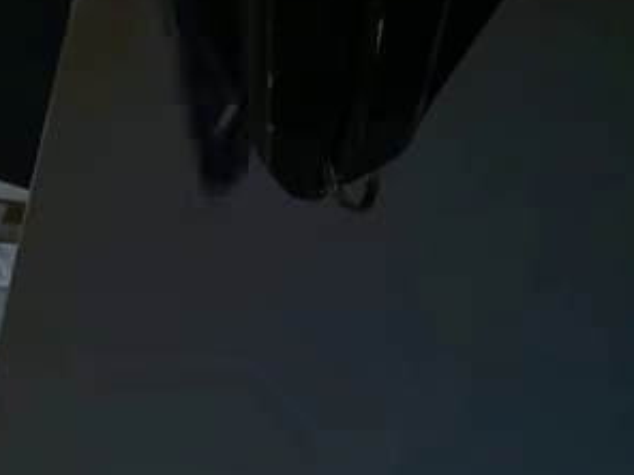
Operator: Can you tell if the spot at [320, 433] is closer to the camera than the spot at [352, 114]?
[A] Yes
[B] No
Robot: B
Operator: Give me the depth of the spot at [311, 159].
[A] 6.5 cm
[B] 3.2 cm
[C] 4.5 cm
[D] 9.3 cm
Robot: D
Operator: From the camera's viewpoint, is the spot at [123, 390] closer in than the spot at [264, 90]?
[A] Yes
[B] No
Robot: B
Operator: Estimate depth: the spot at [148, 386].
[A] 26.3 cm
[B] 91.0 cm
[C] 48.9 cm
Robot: A
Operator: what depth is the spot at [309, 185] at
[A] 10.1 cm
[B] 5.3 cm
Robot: A
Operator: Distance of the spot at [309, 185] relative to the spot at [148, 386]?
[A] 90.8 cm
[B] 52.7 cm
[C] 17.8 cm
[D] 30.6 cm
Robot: C
